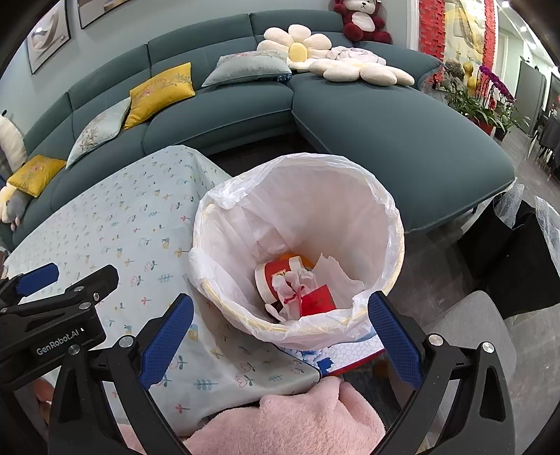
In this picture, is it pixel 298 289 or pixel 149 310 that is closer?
pixel 149 310

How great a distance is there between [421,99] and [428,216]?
60.6 cm

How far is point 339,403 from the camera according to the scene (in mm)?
144

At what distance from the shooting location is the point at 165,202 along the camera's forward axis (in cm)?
32.9

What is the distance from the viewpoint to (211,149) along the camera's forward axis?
0.899 metres

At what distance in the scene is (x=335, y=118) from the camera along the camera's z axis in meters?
0.583

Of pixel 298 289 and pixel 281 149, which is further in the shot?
pixel 281 149

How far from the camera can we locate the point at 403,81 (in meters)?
0.664

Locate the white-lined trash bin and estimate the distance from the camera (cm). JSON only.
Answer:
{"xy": [384, 217], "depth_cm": 24.8}

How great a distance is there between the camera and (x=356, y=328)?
17.3 cm

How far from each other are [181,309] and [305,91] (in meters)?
0.936

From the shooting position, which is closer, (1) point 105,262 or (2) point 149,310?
(2) point 149,310

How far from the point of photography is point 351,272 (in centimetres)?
36.1

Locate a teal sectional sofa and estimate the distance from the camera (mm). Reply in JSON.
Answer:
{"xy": [349, 115], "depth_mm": 555}

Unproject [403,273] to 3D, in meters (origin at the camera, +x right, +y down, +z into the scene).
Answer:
(0.428, 0.134, 0.671)

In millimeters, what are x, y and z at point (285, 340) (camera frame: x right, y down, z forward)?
(4, 87, 166)

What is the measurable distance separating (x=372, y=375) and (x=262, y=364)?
0.447m

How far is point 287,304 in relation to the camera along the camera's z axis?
341mm

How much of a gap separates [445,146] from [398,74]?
508 mm
